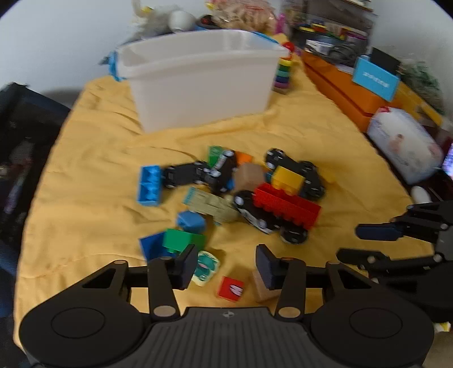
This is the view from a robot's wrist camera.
Looking at the red cube, how wide is it, in millimetres?
21
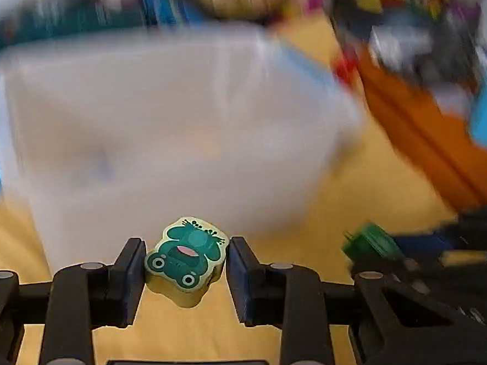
Looking at the frog-printed eraser, how wide is it, in millimetres?
24
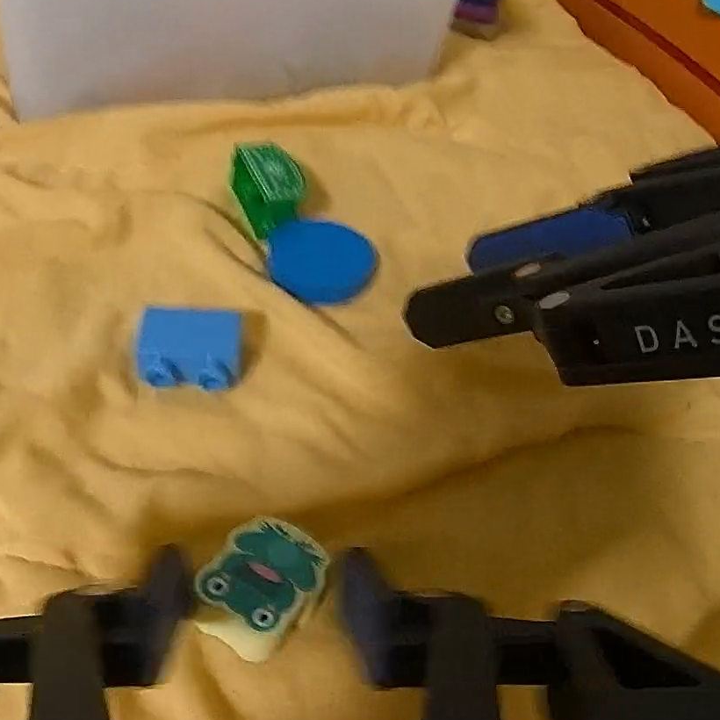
Looking at the green block, how wide is it, in millimetres?
27
